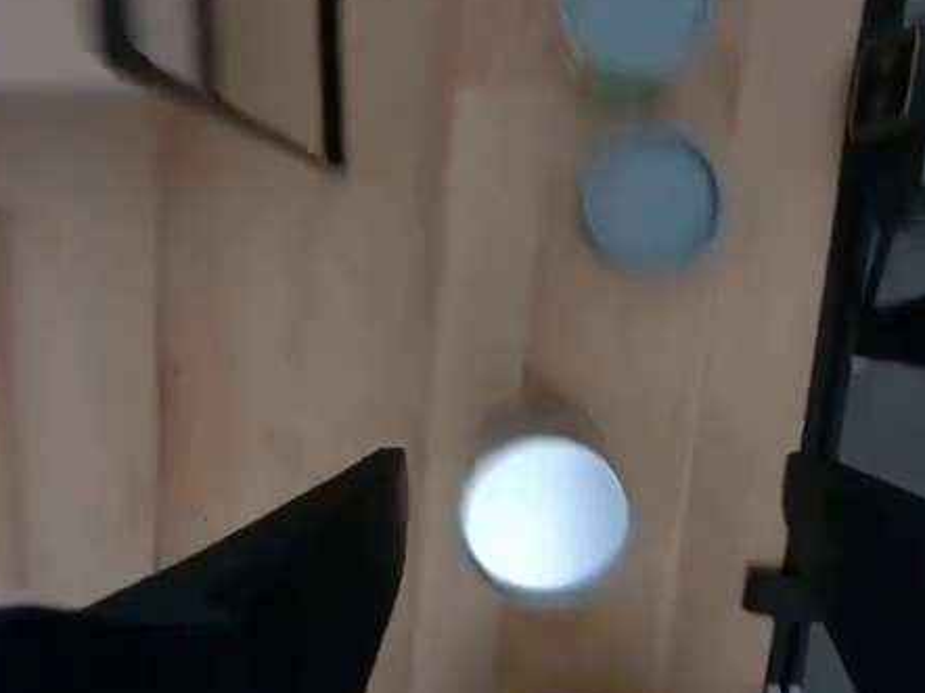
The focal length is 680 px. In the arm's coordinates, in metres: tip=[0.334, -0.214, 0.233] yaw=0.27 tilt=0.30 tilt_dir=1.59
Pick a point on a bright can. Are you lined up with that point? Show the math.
Bright can: pixel (543, 516)
Going straight down, the gripper lands at: (533, 377)
Offset right in the picture ≈ -0.001 m
Offset up in the picture ≈ -0.045 m
Picture right, in the arm's axes = (cos(yaw), sin(yaw)) = (cos(0.27), sin(0.27)) = (0.964, 0.267)
Picture up, in the arm's axes = (-sin(yaw), cos(yaw)) = (-0.267, 0.964)
Move = offset right * picture right + offset up * picture up = -0.001 * (0.964, 0.267) + (-0.045) * (-0.267, 0.964) = (0.011, -0.044) m
New position = tip + move = (0.334, -0.214) + (0.011, -0.044) = (0.345, -0.258) m
Distance to move = sqrt(0.011^2 + (-0.044)^2) = 0.045 m
Lined up (within 0.02 m)? 0.045 >= 0.02, so no
